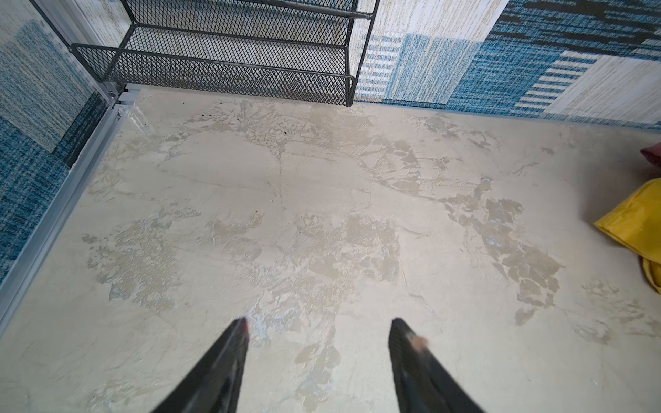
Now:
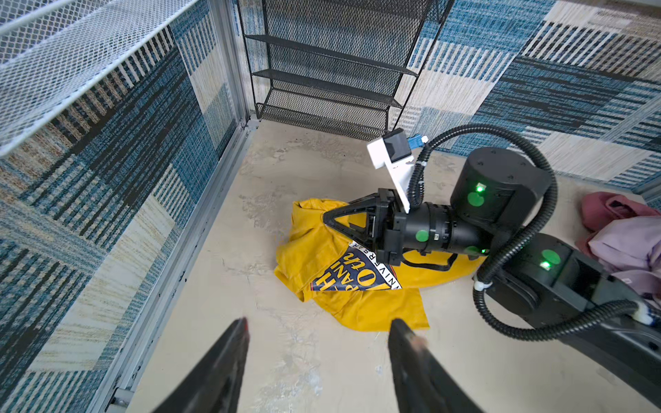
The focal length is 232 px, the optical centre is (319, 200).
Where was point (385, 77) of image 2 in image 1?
out of view
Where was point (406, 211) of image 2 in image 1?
moved
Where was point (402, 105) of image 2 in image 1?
[366, 34]
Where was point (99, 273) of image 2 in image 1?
out of view
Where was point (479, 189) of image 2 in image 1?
moved
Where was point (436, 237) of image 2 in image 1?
moved
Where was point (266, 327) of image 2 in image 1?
out of view
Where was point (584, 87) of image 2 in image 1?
out of view
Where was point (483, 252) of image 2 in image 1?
moved
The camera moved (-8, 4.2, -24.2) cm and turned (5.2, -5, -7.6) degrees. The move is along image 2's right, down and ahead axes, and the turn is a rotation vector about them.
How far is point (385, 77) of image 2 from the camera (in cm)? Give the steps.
In image 1: out of view, so can't triangulate
Estimated depth ≈ 56.0 cm
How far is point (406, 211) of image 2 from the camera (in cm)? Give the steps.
In image 1: it moved, so can't triangulate
Estimated depth ≈ 27.3 cm
